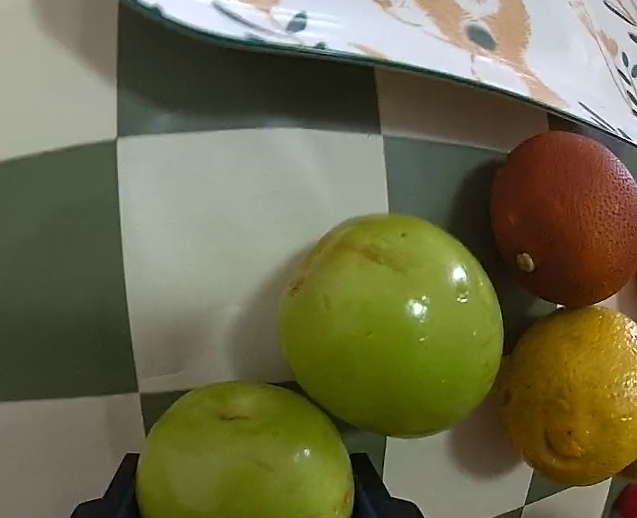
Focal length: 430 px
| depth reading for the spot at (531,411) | 12 centimetres |
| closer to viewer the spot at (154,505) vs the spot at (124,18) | the spot at (154,505) |
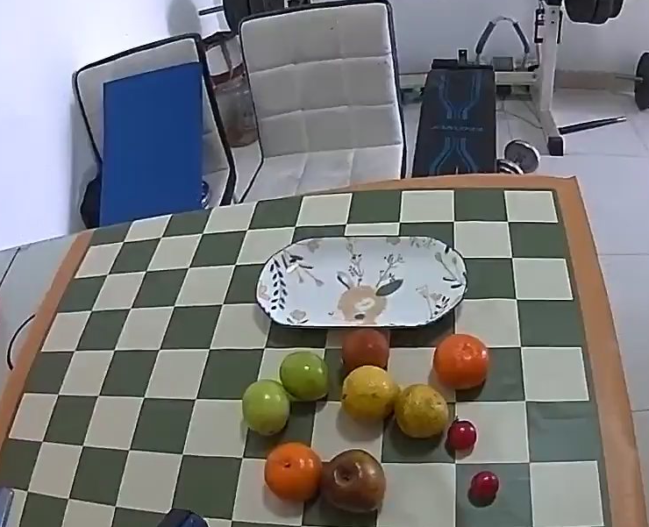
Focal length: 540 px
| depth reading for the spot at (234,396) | 63 centimetres |
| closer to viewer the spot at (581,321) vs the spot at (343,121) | the spot at (581,321) |
